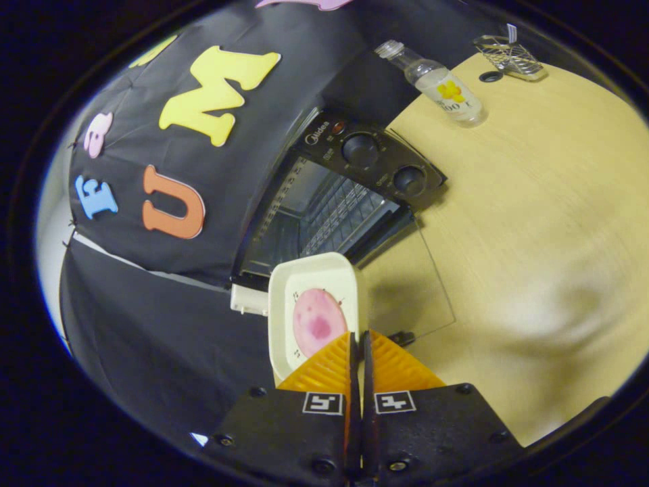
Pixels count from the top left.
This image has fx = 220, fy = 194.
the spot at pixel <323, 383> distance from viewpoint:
8.0 cm
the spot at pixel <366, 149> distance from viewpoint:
18.8 cm
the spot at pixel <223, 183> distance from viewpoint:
62.0 cm
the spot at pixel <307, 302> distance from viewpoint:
19.2 cm
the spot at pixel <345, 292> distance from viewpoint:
16.5 cm
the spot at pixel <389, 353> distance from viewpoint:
10.2 cm
